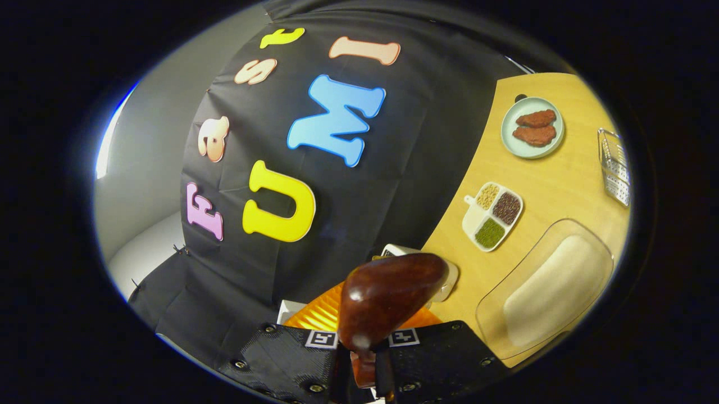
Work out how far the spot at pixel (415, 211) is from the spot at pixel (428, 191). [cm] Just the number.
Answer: 10.0
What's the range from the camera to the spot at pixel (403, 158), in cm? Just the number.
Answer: 59.6
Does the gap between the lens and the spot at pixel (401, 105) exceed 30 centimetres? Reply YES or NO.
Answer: YES.
